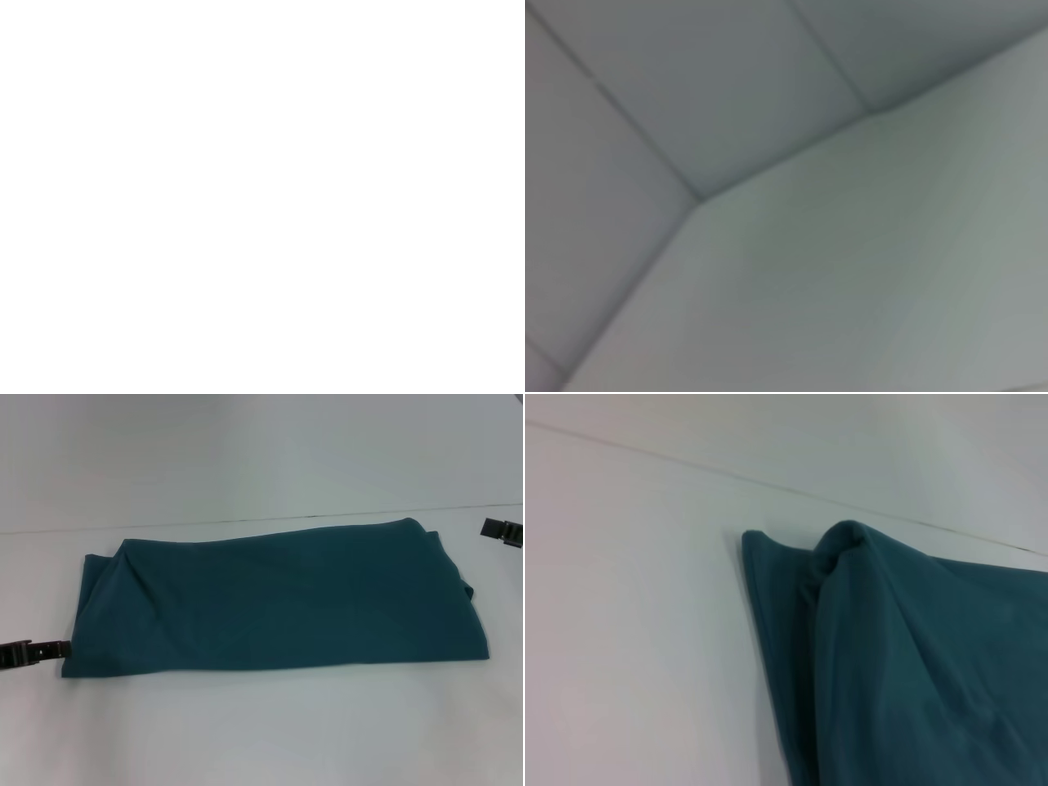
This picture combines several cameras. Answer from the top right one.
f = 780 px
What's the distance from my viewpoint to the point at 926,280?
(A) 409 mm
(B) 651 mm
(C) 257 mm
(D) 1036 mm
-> B
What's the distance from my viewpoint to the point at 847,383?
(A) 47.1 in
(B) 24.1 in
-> B
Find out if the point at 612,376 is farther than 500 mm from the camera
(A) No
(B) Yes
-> B
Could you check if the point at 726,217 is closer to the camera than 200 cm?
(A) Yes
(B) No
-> A
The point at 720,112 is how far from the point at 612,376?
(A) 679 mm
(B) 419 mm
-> B
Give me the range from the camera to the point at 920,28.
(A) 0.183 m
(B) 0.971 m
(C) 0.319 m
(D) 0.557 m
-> B
